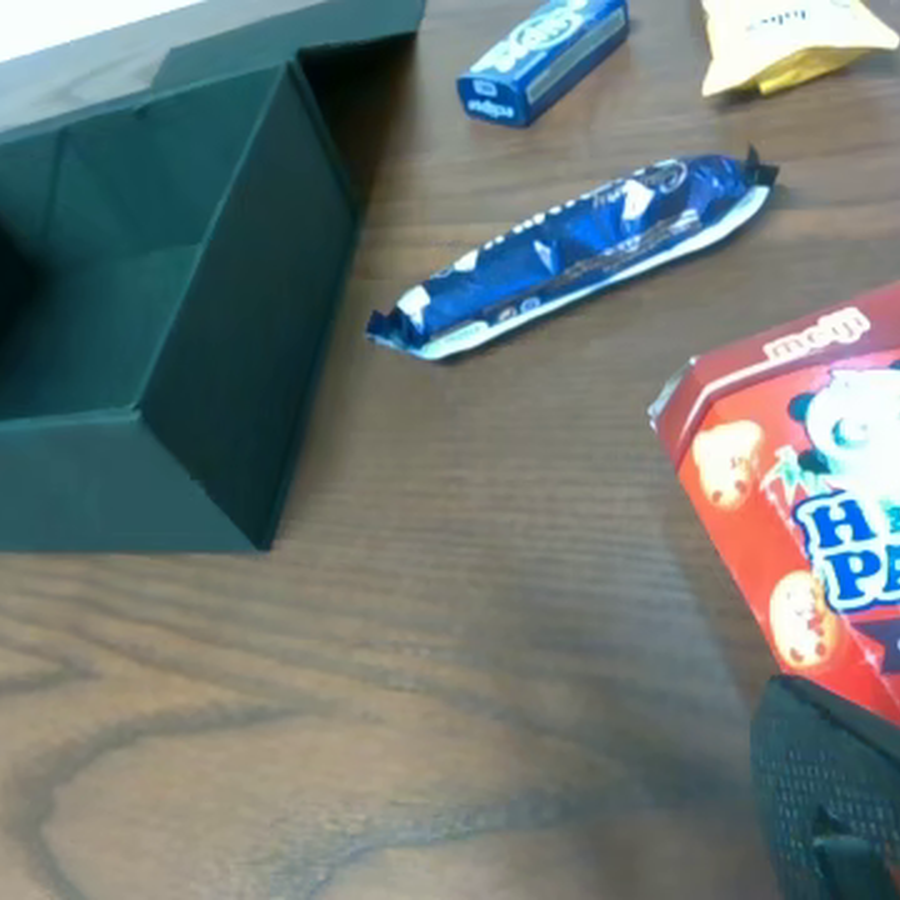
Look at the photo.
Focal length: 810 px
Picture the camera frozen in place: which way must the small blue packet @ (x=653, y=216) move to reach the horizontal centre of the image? left
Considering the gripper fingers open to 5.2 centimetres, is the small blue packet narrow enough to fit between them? Yes
